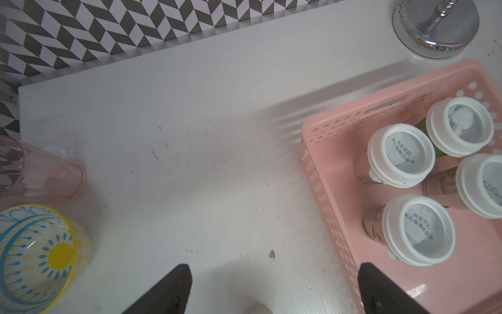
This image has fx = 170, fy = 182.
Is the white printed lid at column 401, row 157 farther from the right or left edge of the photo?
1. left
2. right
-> 1. left
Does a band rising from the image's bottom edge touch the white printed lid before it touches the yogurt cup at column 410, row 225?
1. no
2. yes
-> 1. no
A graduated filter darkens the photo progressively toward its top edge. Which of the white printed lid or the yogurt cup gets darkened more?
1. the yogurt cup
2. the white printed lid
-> 2. the white printed lid
